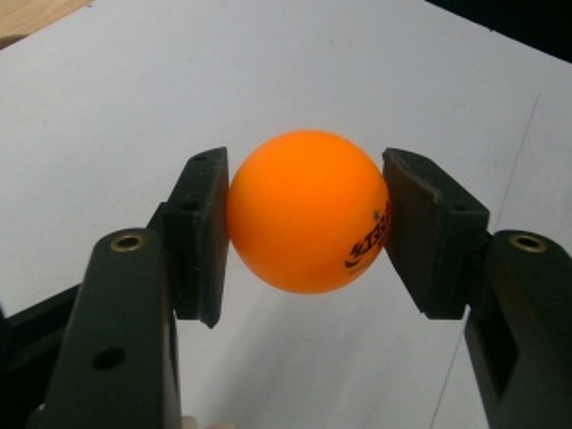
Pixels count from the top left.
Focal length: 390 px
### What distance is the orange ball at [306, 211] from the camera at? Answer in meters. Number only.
0.078

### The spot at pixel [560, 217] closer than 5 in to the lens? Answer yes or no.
No

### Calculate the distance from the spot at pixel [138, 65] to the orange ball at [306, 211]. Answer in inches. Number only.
8.4

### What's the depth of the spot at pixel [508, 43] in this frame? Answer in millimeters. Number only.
324

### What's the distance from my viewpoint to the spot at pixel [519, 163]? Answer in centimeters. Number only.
24.6

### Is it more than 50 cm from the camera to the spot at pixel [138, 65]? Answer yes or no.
No

